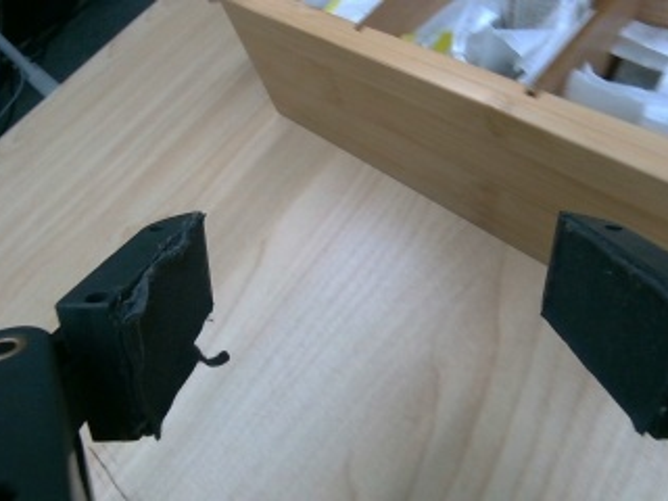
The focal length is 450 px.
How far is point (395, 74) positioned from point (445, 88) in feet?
0.069

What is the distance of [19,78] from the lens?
1.657m

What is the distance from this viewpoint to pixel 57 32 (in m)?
1.778

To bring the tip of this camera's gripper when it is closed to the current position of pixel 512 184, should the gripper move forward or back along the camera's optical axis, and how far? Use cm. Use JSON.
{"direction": "forward", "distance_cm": 4.3}

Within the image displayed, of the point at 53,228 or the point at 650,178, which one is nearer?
the point at 650,178

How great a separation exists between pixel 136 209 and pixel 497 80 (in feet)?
0.676

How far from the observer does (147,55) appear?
1.091 feet

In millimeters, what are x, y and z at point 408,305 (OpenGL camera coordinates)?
(31, -23, -188)

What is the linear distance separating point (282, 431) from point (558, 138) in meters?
0.142

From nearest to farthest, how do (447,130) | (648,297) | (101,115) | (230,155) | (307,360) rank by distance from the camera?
(648,297) → (447,130) → (307,360) → (230,155) → (101,115)

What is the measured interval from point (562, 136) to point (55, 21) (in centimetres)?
220.4

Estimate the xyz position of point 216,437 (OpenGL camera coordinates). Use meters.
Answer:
(-0.048, -0.076, -0.184)

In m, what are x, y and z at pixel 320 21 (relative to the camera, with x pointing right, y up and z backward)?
(-0.005, 0.088, -0.172)

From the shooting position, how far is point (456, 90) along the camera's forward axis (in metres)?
0.138

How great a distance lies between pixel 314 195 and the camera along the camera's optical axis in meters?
0.229

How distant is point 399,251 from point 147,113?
202 mm

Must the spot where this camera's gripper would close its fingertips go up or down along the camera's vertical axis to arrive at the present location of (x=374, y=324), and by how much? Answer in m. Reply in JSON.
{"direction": "down", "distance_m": 0.024}

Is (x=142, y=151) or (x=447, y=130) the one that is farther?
(x=142, y=151)

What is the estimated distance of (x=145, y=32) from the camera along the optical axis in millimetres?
349

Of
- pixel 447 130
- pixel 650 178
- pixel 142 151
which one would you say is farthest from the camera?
pixel 142 151

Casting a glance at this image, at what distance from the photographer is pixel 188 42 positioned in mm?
325

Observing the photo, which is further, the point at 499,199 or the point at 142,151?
the point at 142,151

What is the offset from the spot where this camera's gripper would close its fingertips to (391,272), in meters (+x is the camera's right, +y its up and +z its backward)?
(0.012, -0.003, -0.085)

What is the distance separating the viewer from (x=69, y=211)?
27.4 cm

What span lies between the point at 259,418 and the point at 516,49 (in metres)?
0.169

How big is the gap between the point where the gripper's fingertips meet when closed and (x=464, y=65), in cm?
7.6

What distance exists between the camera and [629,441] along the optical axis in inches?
5.74
